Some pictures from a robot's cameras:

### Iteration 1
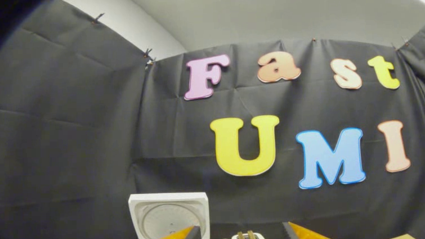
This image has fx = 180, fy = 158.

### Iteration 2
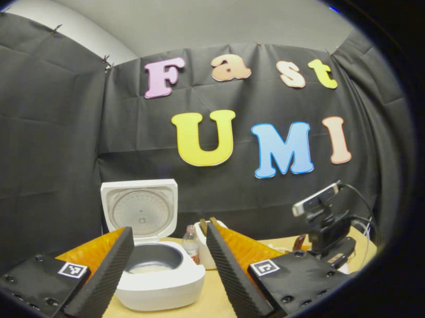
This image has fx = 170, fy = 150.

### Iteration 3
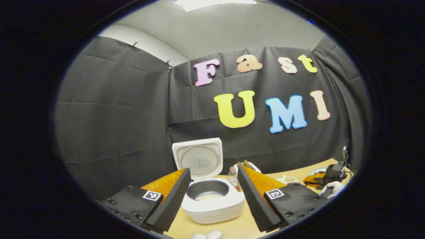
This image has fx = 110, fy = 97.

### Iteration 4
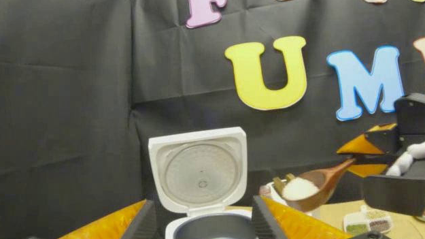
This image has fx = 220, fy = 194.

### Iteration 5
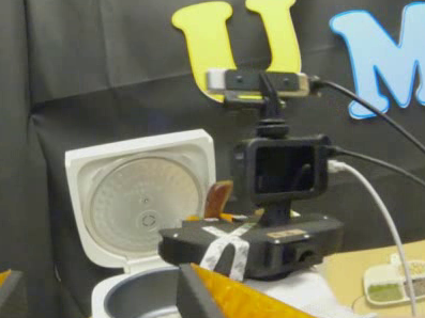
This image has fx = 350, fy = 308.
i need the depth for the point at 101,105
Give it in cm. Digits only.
102.4

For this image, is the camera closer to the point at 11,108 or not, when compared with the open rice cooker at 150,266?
nope

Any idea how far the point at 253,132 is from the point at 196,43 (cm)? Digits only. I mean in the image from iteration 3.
253.6

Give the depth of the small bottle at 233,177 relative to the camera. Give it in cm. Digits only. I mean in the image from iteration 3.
56.2

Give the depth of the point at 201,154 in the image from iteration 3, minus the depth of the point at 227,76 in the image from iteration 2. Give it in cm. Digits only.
-38.2

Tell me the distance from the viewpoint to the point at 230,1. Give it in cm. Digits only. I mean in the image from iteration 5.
90.9

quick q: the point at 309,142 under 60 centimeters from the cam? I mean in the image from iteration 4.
nope

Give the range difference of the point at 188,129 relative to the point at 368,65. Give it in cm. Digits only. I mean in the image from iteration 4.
29.9

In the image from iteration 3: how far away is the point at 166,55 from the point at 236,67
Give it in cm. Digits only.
186.8

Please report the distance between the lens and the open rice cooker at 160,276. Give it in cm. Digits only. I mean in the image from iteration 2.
33.2

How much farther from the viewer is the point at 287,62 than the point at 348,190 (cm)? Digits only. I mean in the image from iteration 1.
35.1

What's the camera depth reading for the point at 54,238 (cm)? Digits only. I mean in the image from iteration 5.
107.8

